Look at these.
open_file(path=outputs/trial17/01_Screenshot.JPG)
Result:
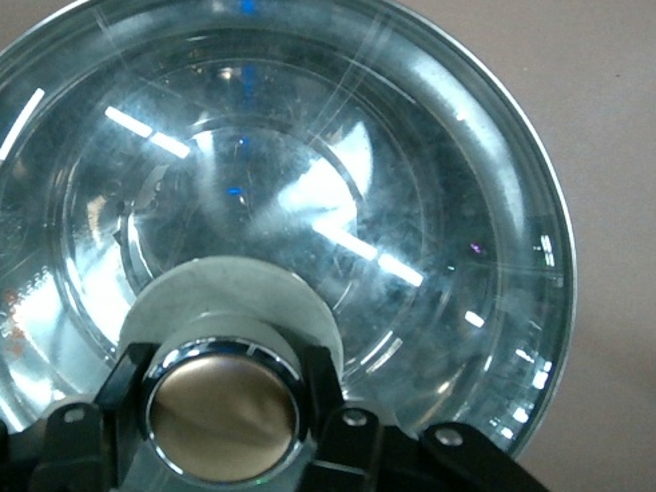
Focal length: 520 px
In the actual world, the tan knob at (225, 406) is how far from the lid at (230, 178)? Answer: They're about 108 mm apart.
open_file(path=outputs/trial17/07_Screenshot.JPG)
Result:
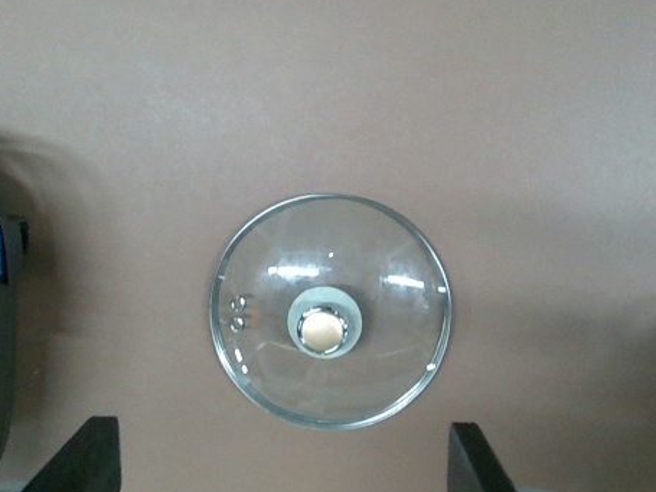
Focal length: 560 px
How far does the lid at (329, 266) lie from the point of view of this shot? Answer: I'd say 555 mm.
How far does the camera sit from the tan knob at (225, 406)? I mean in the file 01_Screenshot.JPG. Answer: Approximately 133 mm.
